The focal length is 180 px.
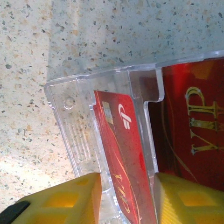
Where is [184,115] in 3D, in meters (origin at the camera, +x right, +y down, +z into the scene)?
(0.030, 0.001, 0.073)

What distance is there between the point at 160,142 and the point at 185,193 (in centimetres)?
2.6

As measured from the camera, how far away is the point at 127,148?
93 millimetres

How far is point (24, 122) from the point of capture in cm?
13.7

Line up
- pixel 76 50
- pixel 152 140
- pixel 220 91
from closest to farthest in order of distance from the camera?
pixel 220 91 → pixel 152 140 → pixel 76 50

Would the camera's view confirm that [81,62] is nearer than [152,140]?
No

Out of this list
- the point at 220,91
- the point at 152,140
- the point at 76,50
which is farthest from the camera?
the point at 76,50

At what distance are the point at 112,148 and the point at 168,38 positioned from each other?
0.299 ft

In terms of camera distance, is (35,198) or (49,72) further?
(49,72)

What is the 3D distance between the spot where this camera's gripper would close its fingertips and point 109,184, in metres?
0.072

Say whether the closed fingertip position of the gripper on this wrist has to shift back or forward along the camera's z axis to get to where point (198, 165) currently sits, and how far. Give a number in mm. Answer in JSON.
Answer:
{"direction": "back", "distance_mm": 17}

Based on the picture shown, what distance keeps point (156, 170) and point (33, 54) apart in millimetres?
108

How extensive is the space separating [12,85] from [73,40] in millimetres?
52

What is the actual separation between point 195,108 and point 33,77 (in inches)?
4.27

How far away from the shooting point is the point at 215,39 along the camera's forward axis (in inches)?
5.45

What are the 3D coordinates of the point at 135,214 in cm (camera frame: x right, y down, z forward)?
(1.4, 6.2, 10.8)

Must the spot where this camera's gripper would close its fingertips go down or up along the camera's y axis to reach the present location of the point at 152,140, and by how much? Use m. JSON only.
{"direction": "up", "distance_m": 0.022}

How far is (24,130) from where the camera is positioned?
13.8cm

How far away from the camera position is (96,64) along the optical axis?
132 millimetres

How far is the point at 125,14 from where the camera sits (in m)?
0.127

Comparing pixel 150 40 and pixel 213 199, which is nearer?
pixel 213 199

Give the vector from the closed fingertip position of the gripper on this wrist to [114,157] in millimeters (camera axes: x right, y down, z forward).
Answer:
(-7, -9, 15)

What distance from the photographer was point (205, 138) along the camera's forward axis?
2.71 inches

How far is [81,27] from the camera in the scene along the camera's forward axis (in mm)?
126

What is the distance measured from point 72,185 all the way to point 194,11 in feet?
0.467

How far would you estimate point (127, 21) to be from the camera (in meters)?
0.128

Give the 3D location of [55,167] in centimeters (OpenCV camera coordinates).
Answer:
(-4.5, 4.4, 14.8)
